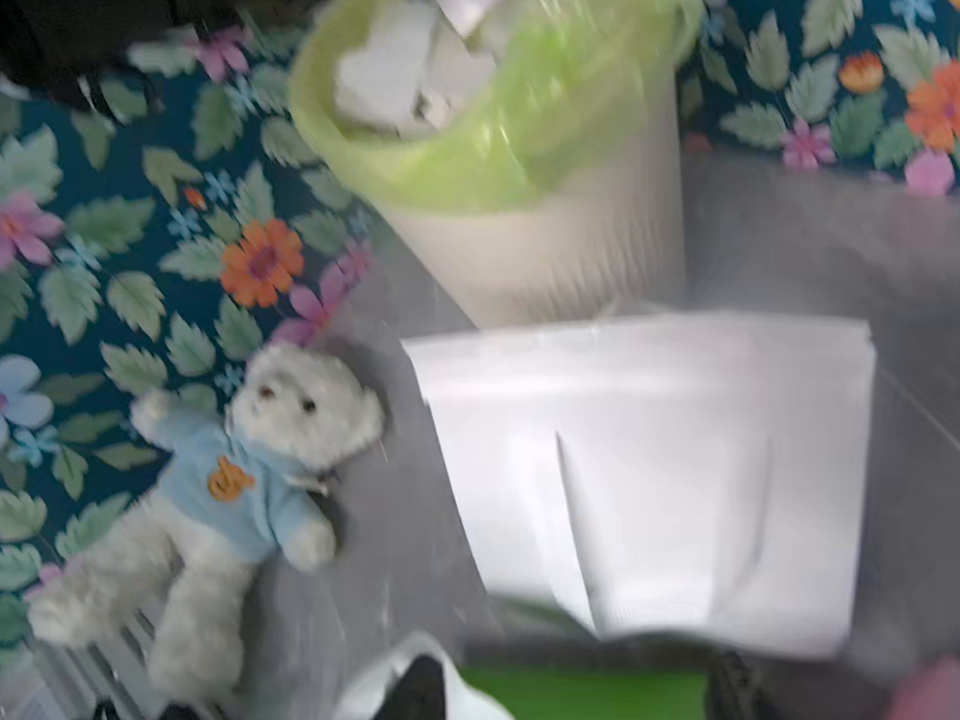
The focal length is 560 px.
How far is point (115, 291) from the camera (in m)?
0.569
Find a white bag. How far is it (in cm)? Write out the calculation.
Position in the image: (659, 446)
Opposite edges: (447, 468), (863, 490)
Span in the image = √((863 - 447)² + (490 - 468)²) = 417 px
True span ≈ 21.5 cm
Distance = focal length × true span / span in the image = 560 × 21.5 / 417 = 28.9 cm
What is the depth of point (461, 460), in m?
0.322
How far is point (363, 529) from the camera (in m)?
0.549
